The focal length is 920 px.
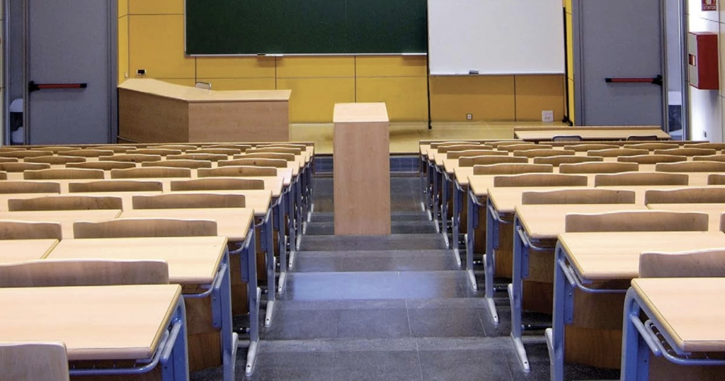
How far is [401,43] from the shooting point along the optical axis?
1434cm

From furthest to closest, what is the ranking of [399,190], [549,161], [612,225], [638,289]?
[399,190] > [549,161] > [612,225] > [638,289]

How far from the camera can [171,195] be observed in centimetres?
484

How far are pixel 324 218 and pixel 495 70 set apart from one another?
5.64 meters

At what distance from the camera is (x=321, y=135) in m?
13.7

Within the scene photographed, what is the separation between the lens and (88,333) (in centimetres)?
251

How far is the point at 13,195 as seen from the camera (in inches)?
220

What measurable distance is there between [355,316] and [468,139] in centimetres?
853

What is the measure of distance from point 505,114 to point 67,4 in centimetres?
676

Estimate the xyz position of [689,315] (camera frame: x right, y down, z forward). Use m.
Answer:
(0.91, 0.35, 2.55)

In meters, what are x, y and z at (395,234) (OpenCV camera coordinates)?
(0.29, 0.38, 7.95)

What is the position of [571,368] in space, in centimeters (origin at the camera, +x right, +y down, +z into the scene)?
(95, 81, 418)

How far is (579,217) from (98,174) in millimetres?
3944

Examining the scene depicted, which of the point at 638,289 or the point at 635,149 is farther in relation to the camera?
the point at 635,149

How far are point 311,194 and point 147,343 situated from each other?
8.14 m

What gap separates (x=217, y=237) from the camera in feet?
12.2

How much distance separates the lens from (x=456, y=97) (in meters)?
14.6

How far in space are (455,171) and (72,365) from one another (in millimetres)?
4323

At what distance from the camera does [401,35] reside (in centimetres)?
1433

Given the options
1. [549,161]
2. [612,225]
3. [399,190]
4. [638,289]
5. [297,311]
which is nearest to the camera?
[638,289]

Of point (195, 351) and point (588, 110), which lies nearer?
point (195, 351)

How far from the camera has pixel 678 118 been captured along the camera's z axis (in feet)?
44.8
